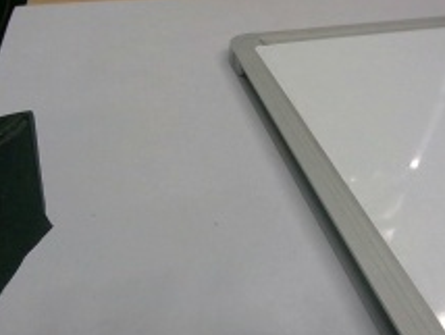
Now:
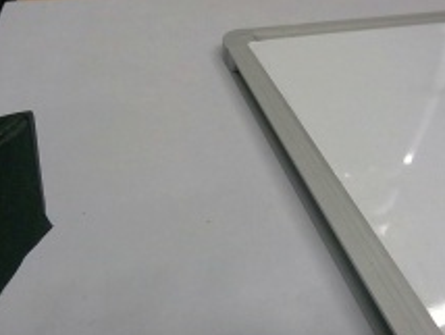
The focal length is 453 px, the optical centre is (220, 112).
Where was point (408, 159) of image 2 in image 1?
[414, 163]
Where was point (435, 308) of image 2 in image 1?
[443, 314]
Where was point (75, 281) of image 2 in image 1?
[85, 282]
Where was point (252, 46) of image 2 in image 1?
[259, 51]
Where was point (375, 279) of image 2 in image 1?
[382, 282]
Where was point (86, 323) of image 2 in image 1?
[95, 323]
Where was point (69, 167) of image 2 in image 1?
[78, 169]
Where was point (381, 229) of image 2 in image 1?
[388, 233]
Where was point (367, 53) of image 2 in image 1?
[373, 57]
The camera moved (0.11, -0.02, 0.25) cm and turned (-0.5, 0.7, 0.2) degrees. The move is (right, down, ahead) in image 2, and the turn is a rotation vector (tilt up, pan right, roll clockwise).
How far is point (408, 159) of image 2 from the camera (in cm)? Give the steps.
In image 1: (414, 163)
Lens distortion: small
Corrected for the turn = (414, 163) rotated by (0.5, -0.7, -0.2) degrees = (407, 158)
Shift in x = 407 - 408 = -1 px, too small to triangulate
Depth by eye ≈ 23.5 cm
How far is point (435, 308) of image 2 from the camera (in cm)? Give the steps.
In image 1: (443, 314)
Lens distortion: small
Corrected for the turn = (443, 314) rotated by (0.5, -0.7, -0.2) degrees = (436, 307)
Shift in x = 436 - 435 = 1 px, too small to triangulate
Depth by eye ≈ 16.9 cm
